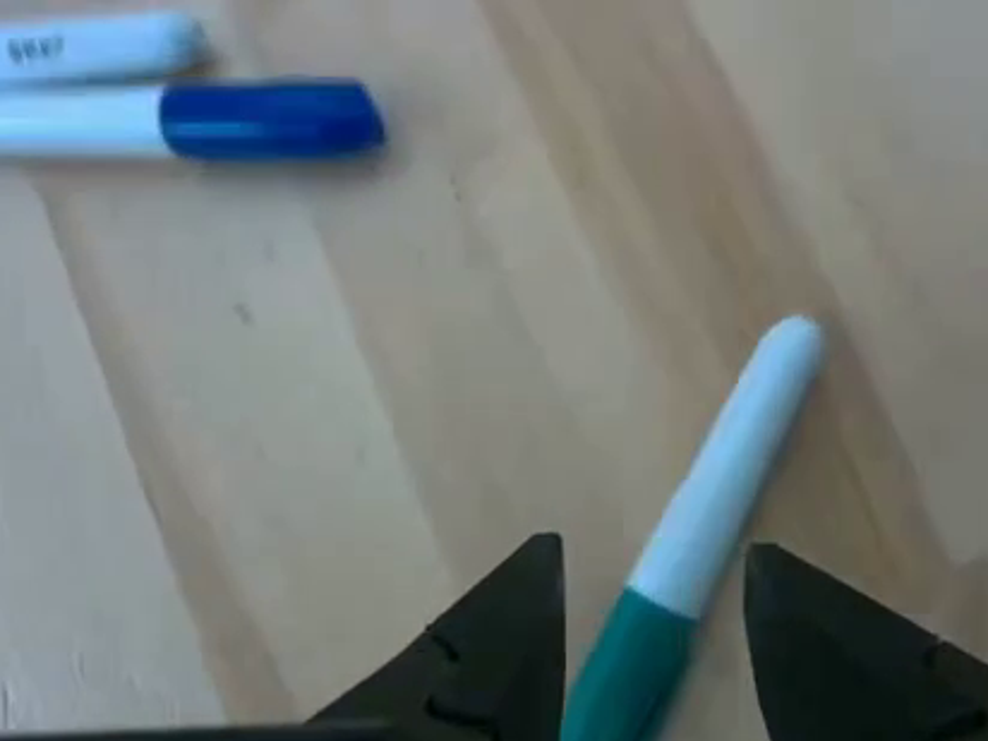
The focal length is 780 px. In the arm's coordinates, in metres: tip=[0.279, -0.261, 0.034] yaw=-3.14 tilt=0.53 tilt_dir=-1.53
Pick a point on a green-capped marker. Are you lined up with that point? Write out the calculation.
Green-capped marker: pixel (675, 576)
Going straight down, the gripper lands at: (658, 575)
Error right in the image: about 0.002 m
Error up in the image: about 0.000 m
Image right, in the arm's axes = (cos(yaw), sin(yaw)) = (cos(-3.14), sin(-3.14)) = (-1.000, -0.002)
Image up, in the arm's axes = (-sin(yaw), cos(yaw)) = (0.002, -1.000)
Move = error right * image right + error up * image up = 0.002 * (-1.000, -0.002) + 0.000 * (0.002, -1.000) = (-0.002, 0.000) m
Goal = tip + move = (0.279, -0.261) + (-0.002, 0.000) = (0.277, -0.261) m
Length of the move = sqrt((-0.002)^2 + 0.000^2) = 0.002 m
Lined up (within 0.02 m)? 0.002 < 0.02, so yes
